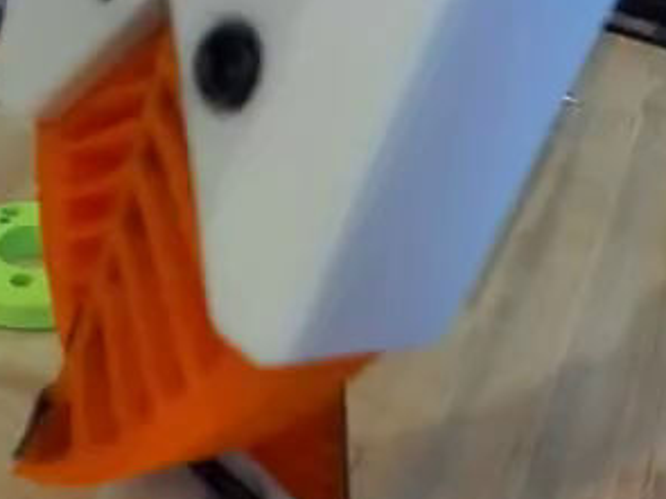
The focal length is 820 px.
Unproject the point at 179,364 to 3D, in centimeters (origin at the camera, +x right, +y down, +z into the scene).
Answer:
(-2.4, 1.8, 12.7)

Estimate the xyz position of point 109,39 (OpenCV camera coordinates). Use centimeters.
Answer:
(-3.7, -3.5, 14.0)

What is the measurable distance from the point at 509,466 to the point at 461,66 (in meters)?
0.309

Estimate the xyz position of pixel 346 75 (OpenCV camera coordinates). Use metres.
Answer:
(0.002, -0.020, 0.096)

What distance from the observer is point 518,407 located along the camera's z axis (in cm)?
40.5

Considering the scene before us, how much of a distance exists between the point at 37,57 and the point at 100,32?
0.062 feet

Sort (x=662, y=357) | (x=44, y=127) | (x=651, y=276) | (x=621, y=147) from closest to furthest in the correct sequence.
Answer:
1. (x=44, y=127)
2. (x=662, y=357)
3. (x=651, y=276)
4. (x=621, y=147)

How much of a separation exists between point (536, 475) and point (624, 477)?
0.044 metres

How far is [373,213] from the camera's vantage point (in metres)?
0.098

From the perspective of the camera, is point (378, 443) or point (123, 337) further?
point (378, 443)

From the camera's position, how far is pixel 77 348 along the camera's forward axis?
138mm

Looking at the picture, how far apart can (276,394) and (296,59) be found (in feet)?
0.153

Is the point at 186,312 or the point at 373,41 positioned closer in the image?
the point at 373,41

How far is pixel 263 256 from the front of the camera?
0.104 m

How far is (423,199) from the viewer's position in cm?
10.3

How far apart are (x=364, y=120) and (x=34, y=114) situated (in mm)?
87

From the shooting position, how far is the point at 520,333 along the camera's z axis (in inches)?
17.90

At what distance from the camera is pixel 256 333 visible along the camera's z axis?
0.343 feet

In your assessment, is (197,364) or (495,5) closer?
(495,5)

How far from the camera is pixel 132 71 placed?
145mm

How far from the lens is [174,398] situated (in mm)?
125

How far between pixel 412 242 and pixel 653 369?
1.264 feet

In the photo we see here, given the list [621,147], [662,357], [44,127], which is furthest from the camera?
[621,147]
